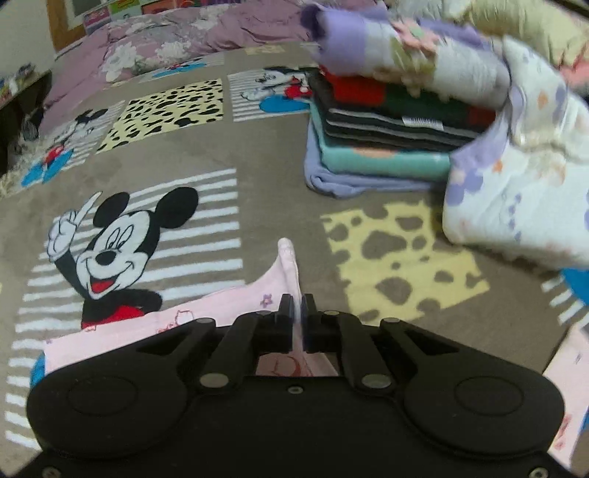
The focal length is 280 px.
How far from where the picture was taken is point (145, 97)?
574mm

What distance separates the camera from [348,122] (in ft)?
0.785

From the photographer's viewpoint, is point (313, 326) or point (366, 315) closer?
point (313, 326)

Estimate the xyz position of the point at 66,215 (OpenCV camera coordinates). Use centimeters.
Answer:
(-33.3, -3.1, 29.2)

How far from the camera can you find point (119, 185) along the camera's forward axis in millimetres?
326

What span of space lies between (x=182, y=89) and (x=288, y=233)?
1.846 ft

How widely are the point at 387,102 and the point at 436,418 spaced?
0.248 meters

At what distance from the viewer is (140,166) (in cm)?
35.2

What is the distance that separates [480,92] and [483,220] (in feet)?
0.398

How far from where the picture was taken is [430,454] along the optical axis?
0.034m

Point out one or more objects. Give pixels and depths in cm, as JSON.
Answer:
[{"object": "pale pink printed garment", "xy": [228, 309], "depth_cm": 20.3}, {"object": "purple floral duvet", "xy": [177, 40], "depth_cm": 80.6}, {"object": "Mickey Mouse blanket", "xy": [258, 191], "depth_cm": 29.6}]

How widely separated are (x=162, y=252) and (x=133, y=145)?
0.280 m

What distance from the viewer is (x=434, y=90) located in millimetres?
200

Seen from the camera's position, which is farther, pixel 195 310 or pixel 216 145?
pixel 216 145

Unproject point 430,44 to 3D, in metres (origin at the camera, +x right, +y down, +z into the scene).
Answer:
(0.110, -0.158, 0.164)

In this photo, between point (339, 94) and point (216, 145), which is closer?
point (339, 94)

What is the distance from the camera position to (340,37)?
0.550 feet

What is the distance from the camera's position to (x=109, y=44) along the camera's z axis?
2.507ft
